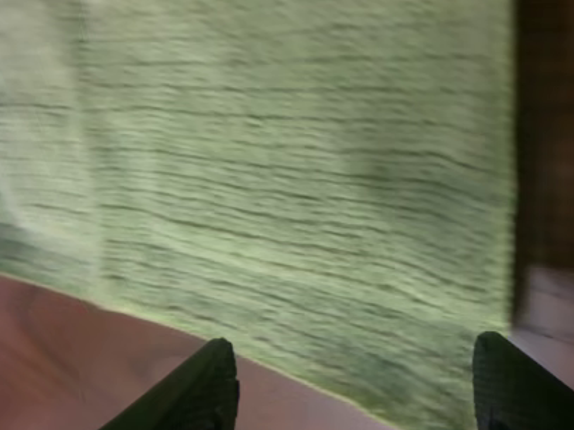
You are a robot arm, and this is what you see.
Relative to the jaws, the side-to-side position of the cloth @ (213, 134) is 0.042 m to the left.
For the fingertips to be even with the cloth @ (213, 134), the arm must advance 0.069 m.
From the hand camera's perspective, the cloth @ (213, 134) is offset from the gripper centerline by 0.031 m up.
